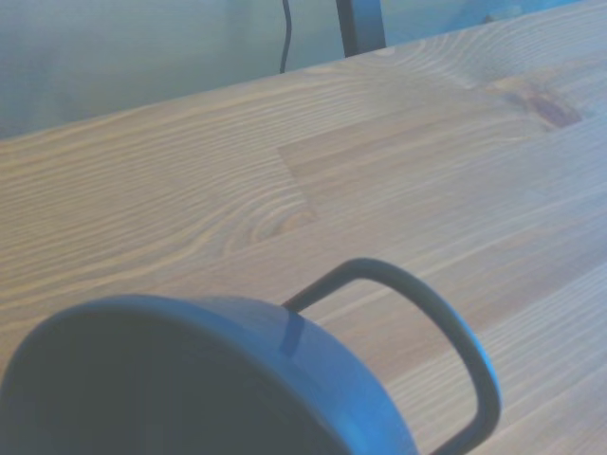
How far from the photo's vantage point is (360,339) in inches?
10.55

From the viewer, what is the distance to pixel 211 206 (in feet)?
0.925

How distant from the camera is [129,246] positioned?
262 millimetres

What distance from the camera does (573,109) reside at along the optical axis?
0.380 meters

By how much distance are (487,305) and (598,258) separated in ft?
0.268

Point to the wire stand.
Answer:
(452, 336)

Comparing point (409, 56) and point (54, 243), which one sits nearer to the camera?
point (54, 243)

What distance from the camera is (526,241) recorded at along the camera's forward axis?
320 millimetres

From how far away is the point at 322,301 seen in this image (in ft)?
0.894

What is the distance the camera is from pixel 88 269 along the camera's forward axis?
25.3 cm

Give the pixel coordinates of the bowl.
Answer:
[190, 378]

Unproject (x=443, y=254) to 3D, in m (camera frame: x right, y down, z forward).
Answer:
(0.073, 0.012, 0.302)

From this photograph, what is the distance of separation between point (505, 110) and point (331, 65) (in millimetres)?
113

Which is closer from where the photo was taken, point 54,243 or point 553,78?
point 54,243

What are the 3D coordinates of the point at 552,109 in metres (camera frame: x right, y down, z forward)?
(0.159, -0.077, 0.375)

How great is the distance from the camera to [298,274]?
276 mm

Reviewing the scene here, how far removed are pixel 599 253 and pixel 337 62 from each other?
18.5 centimetres

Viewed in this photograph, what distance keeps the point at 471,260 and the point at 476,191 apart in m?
0.045
